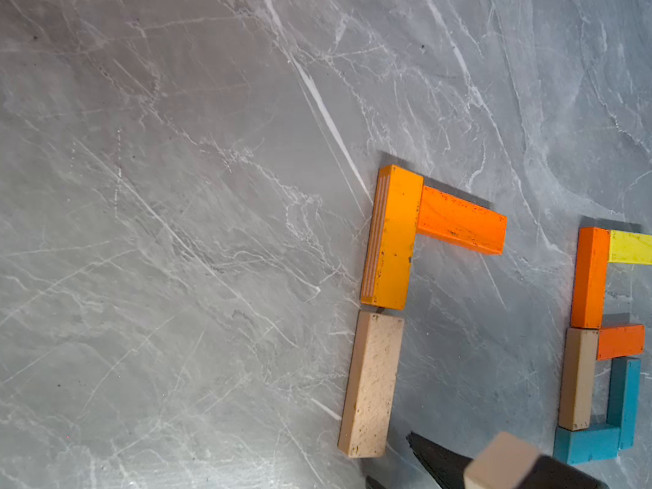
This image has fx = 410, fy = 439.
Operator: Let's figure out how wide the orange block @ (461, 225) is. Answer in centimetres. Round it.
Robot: Roughly 3 centimeters
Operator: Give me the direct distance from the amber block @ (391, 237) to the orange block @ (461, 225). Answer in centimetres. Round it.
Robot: Roughly 6 centimeters
